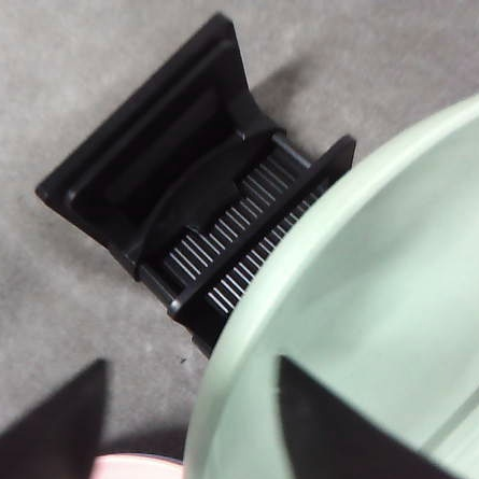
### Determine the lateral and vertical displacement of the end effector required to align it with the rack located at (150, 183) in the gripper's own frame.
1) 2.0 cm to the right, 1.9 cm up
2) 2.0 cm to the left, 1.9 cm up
2

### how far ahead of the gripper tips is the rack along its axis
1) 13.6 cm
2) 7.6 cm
1

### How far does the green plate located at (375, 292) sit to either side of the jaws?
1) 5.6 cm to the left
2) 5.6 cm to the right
2

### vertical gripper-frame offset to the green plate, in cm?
0.8 cm up

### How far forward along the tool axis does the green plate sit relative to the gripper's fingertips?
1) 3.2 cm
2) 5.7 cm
1

